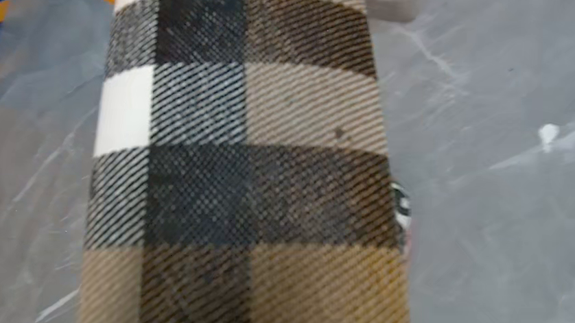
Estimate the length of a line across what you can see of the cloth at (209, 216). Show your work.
Actual size ≈ 5.5 cm
Edge pixels: (88, 216), (394, 216)
Size in pixels = 394 - 88 = 306 px
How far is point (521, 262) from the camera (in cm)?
22.6
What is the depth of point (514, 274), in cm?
22.7
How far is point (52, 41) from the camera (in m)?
0.499
